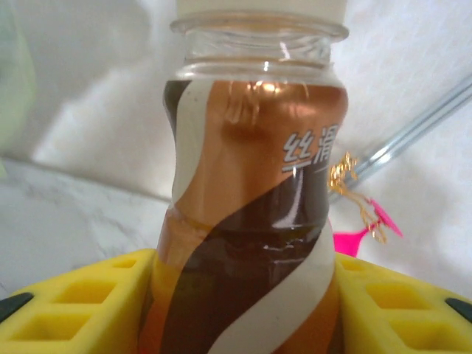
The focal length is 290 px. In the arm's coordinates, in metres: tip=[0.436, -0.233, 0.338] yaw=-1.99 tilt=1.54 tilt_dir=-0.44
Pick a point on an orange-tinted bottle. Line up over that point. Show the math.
Orange-tinted bottle: pixel (243, 284)
Going straight down, the gripper lands: below the image
Error right in the image: about -0.012 m
Error up in the image: about -0.024 m (measured in the arm's xy plane; from this camera angle, the point appears above the landing spot)
Image right, in the arm's axes = (cos(yaw), sin(yaw)) = (cos(-1.99), sin(-1.99)) = (-0.407, -0.913)
Image up, in the arm's axes = (-sin(yaw), cos(yaw)) = (0.913, -0.407)
Move = error right * image right + error up * image up = -0.012 * (-0.407, -0.913) + (-0.024) * (0.913, -0.407) = (-0.017, 0.021) m
Target = tip + move = (0.436, -0.233) + (-0.017, 0.021) = (0.419, -0.212) m
Distance to move = sqrt((-0.017)^2 + 0.021^2) = 0.027 m
Lined up to begin with (within 0.02 m)? 0.027 >= 0.02, so no
